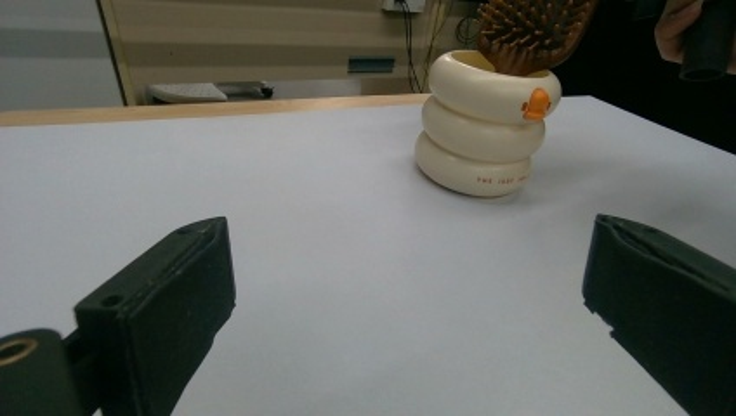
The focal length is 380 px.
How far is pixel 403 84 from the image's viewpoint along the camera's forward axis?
1661mm

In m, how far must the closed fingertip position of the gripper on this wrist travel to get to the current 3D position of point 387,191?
0.196

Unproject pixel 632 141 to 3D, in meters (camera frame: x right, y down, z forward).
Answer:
(0.335, -0.085, 0.474)

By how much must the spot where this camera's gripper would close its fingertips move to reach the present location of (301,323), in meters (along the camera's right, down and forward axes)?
(-0.044, 0.052, 0.080)

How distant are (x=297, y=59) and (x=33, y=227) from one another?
4.362 ft

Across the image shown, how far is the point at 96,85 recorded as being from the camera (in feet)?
3.780

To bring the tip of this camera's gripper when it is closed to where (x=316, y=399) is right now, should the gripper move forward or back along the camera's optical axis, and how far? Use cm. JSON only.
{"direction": "forward", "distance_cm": 4.9}

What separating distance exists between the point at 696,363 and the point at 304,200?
9.65 inches

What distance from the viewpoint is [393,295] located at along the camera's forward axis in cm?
21.6

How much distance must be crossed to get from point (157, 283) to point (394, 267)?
0.598 feet

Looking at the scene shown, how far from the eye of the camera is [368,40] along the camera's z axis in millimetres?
1487

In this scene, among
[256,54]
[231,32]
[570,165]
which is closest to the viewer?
[570,165]

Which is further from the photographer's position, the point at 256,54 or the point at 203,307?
the point at 256,54

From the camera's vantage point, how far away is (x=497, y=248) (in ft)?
0.864

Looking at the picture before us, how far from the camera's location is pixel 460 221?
28.6 centimetres

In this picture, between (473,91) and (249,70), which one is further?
(249,70)

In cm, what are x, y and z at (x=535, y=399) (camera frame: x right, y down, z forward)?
(7.7, 8.9, 17.3)

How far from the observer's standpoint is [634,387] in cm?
18.4

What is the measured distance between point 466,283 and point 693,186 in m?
0.321

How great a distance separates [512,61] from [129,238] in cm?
29.8

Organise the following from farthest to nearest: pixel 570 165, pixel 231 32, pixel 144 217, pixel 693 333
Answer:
pixel 231 32 > pixel 570 165 > pixel 144 217 > pixel 693 333

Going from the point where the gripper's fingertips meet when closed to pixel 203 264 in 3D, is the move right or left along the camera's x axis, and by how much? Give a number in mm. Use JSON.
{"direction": "left", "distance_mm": 42}

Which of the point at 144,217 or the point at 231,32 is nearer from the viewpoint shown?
the point at 144,217

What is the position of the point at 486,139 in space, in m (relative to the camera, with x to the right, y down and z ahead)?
(0.088, -0.051, 0.281)

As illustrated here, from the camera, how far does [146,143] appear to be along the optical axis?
0.329 metres

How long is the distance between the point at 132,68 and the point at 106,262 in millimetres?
1264

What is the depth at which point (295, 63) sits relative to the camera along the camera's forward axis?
142.7cm
